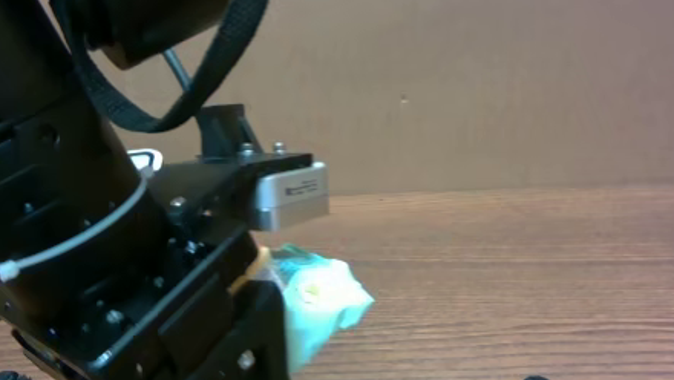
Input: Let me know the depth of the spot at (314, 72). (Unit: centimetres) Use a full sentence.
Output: The spot at (314, 72) sits 58.1 cm from the camera.
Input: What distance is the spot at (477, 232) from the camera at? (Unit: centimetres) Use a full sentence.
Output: Relative to the camera, the spot at (477, 232) sits at a depth of 53.1 cm.
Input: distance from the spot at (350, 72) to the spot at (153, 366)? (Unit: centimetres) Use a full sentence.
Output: In the real scene, the spot at (350, 72) and the spot at (153, 366) are separated by 48.7 cm, point to point.
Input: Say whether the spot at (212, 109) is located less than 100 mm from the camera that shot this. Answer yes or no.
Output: No
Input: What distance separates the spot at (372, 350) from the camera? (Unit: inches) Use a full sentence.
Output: The distance between the lens and the spot at (372, 350) is 14.8 in.
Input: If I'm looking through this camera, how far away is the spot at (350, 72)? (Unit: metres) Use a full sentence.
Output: Along the camera's viewing axis, the spot at (350, 72) is 0.579 m out.
